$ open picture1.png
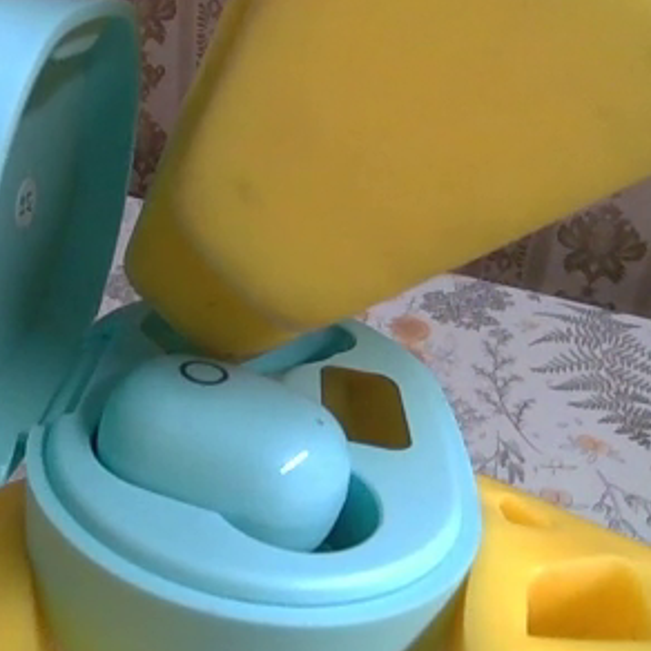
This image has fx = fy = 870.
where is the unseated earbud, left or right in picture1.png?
left
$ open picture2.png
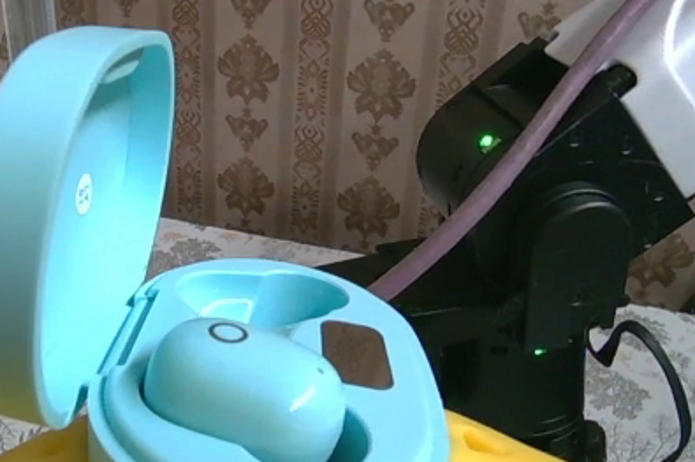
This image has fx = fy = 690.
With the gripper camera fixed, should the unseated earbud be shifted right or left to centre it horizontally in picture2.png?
right
